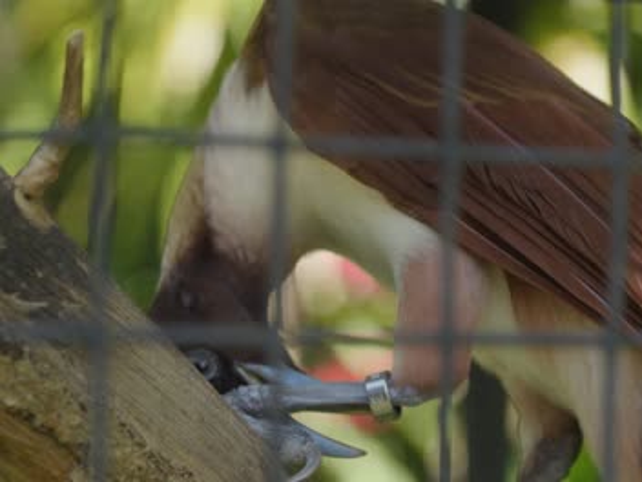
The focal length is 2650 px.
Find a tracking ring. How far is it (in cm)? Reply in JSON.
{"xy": [380, 397], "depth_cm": 64.8}
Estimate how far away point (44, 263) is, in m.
0.524
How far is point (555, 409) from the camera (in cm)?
71.2
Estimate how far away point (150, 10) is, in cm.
77.9
